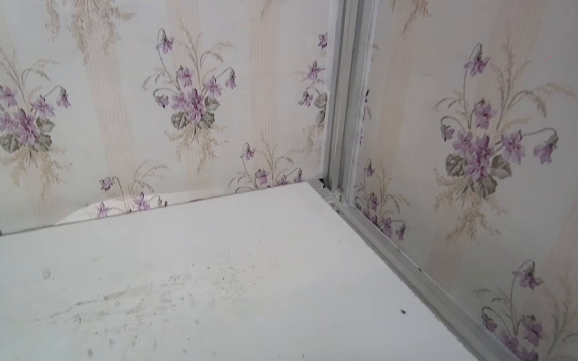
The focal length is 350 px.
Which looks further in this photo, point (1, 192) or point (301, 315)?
point (1, 192)

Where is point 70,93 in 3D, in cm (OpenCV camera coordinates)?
(-27.7, -10.4, 40.7)

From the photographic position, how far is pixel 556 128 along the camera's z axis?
12.38 inches

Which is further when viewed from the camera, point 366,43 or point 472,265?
point 366,43

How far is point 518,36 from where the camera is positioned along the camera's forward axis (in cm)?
33.5

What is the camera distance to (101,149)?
17.47 inches

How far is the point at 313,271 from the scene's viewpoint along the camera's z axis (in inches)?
14.39

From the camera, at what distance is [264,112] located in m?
0.53

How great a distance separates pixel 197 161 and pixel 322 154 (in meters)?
0.21

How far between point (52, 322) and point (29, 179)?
0.22 m

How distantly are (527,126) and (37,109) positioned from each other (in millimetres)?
514

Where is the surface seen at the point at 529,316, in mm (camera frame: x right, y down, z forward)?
(208, 115, 344)

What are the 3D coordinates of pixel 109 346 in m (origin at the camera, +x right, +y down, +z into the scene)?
(-0.153, 0.132, 0.265)

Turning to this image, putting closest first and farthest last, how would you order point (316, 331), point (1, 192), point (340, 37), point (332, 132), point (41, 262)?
point (316, 331) → point (41, 262) → point (1, 192) → point (340, 37) → point (332, 132)

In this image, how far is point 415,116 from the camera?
44.9 cm

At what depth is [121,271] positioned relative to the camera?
345mm

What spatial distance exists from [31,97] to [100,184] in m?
0.13

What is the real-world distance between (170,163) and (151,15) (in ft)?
0.59

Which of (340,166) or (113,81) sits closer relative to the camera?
(113,81)

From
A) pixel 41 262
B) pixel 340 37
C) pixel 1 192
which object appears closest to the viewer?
pixel 41 262

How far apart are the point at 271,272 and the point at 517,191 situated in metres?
0.23

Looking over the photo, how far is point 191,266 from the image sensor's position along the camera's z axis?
1.180 ft

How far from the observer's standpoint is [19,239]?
38.1cm
